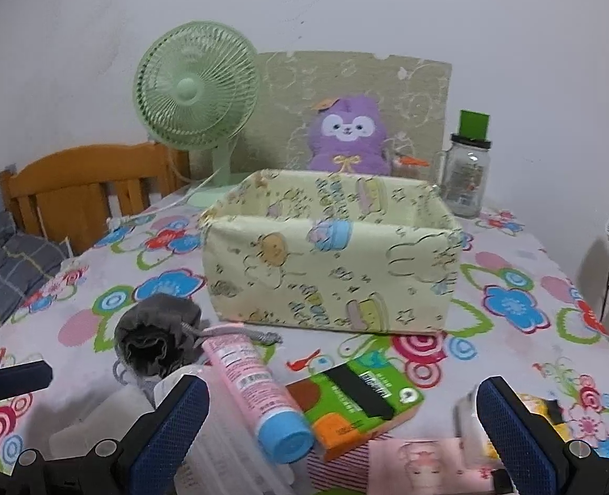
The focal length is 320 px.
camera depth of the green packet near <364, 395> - 17 cm
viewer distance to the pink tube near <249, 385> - 18 cm
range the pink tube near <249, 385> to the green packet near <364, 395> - 7 cm
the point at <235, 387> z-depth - 19 cm
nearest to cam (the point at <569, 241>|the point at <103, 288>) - the point at <103, 288>
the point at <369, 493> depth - 13 cm
